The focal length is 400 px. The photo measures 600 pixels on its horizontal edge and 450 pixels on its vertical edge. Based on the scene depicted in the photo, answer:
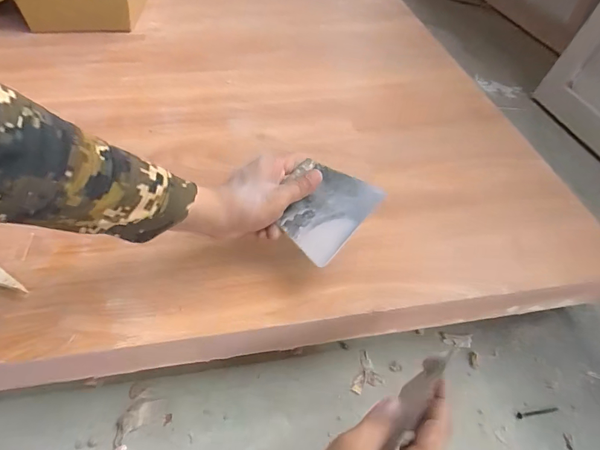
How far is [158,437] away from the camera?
0.427 meters

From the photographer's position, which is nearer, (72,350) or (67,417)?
(72,350)

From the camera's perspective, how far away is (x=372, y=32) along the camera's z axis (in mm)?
824

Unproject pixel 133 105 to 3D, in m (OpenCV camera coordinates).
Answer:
(-0.275, -0.197, 0.656)

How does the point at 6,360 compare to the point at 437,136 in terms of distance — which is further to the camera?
the point at 437,136

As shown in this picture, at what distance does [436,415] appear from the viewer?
1.005 feet

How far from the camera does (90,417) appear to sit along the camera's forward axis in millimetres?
434

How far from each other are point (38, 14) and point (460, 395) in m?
0.985

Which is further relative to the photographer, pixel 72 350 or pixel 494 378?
pixel 494 378

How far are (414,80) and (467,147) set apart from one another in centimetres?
20.5

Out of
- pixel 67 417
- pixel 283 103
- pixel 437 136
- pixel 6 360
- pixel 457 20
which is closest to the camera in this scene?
pixel 6 360

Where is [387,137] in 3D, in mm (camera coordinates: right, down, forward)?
(132, -131, 596)

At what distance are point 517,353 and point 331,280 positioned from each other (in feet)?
0.838

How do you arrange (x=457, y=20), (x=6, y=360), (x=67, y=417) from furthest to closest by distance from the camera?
(x=457, y=20), (x=67, y=417), (x=6, y=360)

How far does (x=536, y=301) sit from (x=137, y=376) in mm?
470

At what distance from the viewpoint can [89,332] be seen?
15.41 inches

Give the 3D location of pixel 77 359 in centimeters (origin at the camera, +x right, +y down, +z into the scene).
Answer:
(-21.6, 13.0, 38.4)

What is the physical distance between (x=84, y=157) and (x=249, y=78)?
18.32 inches

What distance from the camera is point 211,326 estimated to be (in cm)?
39.9

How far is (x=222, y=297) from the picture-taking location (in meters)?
0.421

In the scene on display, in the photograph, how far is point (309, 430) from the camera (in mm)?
434

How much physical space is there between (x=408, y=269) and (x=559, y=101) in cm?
59.3

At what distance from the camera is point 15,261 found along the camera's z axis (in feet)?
1.459
